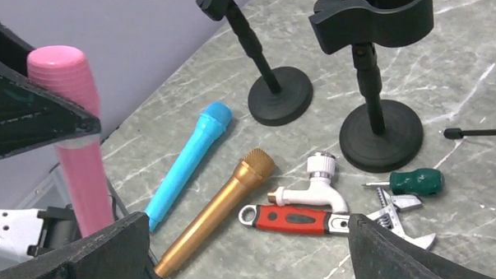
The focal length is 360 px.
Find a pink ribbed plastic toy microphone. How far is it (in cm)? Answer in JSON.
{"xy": [58, 71], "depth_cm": 23.7}
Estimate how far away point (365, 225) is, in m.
0.123
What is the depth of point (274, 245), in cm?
48.8
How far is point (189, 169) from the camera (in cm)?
57.3
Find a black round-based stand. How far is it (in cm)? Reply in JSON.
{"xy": [276, 108], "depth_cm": 56.6}
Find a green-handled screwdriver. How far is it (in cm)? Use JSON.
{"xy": [419, 182], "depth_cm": 42.2}
